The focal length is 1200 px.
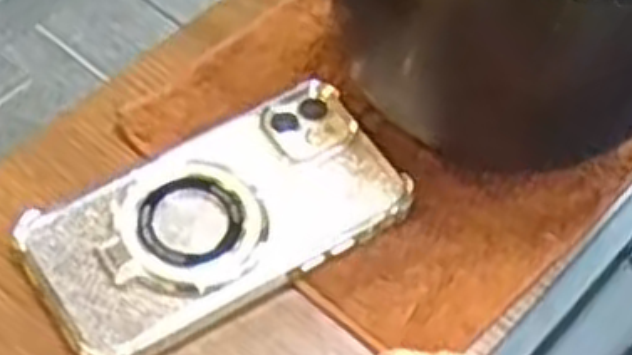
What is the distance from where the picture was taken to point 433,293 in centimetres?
47.4

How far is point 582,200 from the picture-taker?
1.663ft

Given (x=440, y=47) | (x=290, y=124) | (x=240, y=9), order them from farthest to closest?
(x=240, y=9) > (x=290, y=124) > (x=440, y=47)

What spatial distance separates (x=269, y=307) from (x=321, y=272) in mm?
25

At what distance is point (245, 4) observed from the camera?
55.7 centimetres

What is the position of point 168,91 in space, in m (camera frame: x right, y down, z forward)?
(-0.064, -0.037, 0.517)

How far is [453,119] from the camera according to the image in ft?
1.545

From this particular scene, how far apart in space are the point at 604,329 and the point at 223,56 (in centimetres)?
20.1

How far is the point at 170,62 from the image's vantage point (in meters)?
0.525

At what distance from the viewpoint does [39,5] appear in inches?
50.32

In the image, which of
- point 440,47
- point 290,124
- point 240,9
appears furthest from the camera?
point 240,9

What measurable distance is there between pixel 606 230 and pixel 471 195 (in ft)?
0.189

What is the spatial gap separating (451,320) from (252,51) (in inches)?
6.06

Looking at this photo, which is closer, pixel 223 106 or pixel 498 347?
pixel 498 347

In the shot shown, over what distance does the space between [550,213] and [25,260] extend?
0.214 meters

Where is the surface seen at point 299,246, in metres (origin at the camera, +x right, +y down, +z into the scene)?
(-0.007, 0.027, 0.473)

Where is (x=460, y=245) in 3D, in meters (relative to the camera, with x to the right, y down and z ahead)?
(0.058, 0.027, 0.485)

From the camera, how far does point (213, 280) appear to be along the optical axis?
46.3 centimetres

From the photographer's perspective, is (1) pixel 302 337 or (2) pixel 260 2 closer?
(1) pixel 302 337

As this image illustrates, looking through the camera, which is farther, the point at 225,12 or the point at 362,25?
the point at 225,12

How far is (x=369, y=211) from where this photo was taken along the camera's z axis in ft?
1.593

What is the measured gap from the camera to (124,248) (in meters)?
0.459
